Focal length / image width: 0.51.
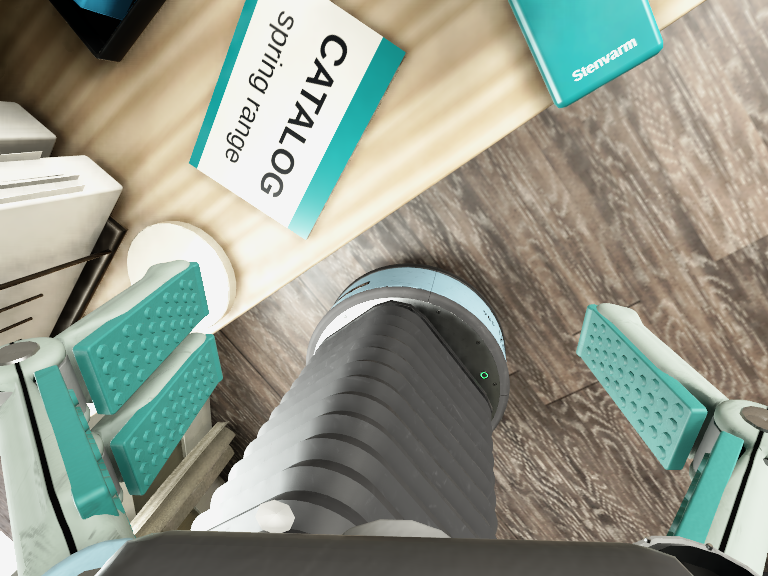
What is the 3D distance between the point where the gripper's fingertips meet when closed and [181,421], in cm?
6.9

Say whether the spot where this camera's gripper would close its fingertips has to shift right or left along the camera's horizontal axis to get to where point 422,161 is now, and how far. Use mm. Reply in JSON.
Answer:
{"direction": "right", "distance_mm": 24}

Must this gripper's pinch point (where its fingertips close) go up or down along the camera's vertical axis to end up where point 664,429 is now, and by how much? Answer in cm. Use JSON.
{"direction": "down", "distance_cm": 2.0}

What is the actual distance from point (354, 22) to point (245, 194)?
14.5 cm

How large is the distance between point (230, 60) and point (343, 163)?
105mm

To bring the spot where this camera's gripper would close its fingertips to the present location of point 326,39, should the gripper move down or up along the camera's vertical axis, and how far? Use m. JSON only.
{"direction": "up", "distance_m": 0.176}

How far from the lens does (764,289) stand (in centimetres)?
95.8

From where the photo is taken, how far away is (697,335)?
1.028 metres

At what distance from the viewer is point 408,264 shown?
1.039 metres

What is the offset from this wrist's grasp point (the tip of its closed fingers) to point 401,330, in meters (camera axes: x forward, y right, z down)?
(0.653, 0.031, 0.071)

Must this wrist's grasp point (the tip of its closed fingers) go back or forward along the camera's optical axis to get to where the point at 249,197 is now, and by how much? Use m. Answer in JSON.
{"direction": "forward", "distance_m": 0.185}

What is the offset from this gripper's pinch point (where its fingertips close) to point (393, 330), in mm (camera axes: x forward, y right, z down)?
(649, 15, 70)

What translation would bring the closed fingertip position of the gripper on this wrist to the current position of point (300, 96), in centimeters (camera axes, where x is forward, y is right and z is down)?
(15.0, -6.2, -14.6)

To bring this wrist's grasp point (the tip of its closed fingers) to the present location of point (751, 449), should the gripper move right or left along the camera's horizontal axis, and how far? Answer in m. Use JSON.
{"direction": "right", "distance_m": 0.065}

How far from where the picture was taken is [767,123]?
0.844m

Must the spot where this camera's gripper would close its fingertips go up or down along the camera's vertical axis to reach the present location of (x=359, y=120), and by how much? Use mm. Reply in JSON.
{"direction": "up", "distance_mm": 129}

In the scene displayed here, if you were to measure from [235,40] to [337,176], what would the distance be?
113mm

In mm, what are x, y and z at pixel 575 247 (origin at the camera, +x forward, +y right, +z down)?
(1012, 481, -102)

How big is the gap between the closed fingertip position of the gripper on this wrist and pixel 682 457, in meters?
0.080

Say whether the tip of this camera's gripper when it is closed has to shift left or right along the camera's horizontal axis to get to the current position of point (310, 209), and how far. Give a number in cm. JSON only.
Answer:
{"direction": "left", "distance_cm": 6.0}
